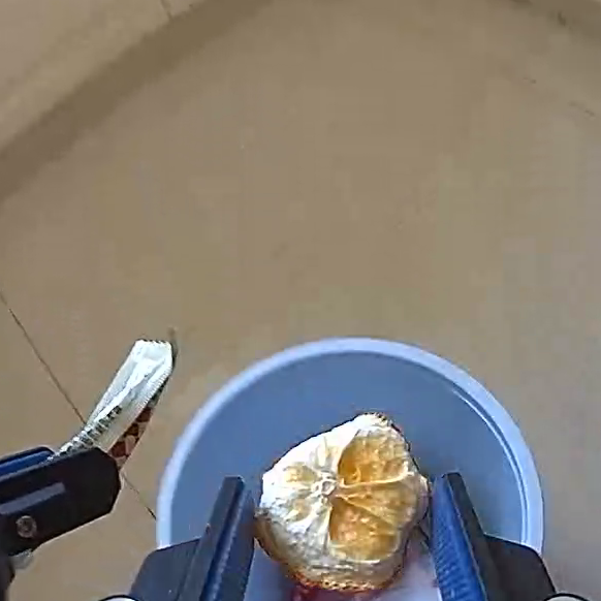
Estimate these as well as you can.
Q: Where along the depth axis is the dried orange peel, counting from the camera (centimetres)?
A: The estimated depth of the dried orange peel from the camera is 11.7 centimeters.
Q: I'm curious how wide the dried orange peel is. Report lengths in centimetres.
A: The dried orange peel is approximately 3.3 centimeters in width.
